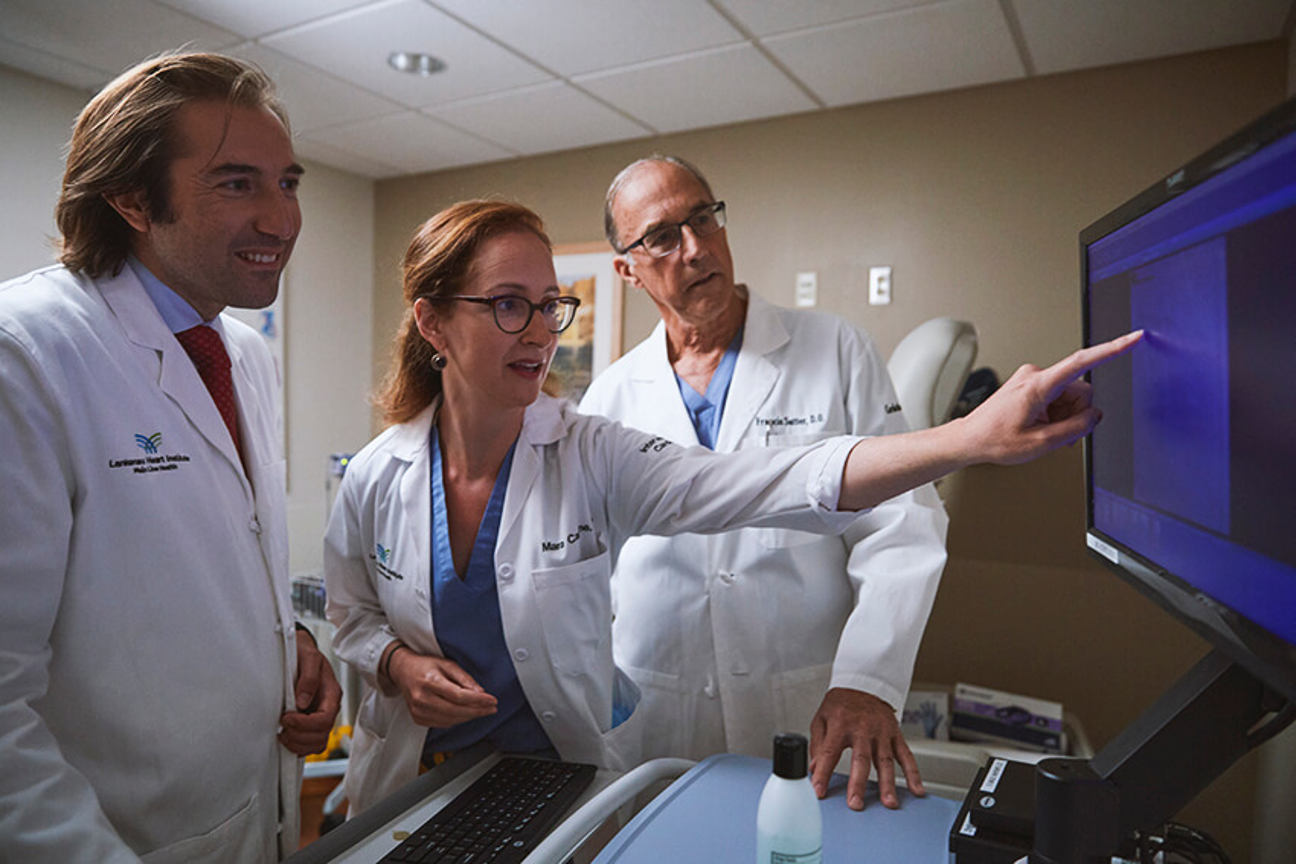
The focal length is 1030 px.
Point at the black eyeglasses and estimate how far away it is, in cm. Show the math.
Location: (525, 310)
Edge pixels: (427, 299), (575, 316)
Size in pixels = sqrt((575 - 427)^2 + (316 - 299)^2) = 149 px
True size ≈ 15.9 cm
Distance = focal length * true size / size in pixels = 1030 * 15.9 / 149 = 109.9 cm
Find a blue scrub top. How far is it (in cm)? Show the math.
Location: (476, 630)
Edge pixels: (433, 425), (497, 748)
Size in pixels = sqrt((497 - 433)^2 + (748 - 425)^2) = 329 px
True size ≈ 34.2 cm
Distance = focal length * true size / size in pixels = 1030 * 34.2 / 329 = 107.1 cm
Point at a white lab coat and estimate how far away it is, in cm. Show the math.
Location: (540, 566)
Edge pixels: (339, 652), (851, 442)
Size in pixels = sqrt((851 - 339)^2 + (652 - 442)^2) = 553 px
True size ≈ 58.4 cm
Distance = focal length * true size / size in pixels = 1030 * 58.4 / 553 = 108.8 cm
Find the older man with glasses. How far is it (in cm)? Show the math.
Location: (760, 585)
Edge pixels: (673, 160), (851, 805)
Size in pixels = sqrt((851 - 673)^2 + (805 - 160)^2) = 669 px
True size ≈ 84.8 cm
Distance = focal length * true size / size in pixels = 1030 * 84.8 / 669 = 130.6 cm
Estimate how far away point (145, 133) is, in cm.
96.9
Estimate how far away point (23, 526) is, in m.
0.821
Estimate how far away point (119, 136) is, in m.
0.969
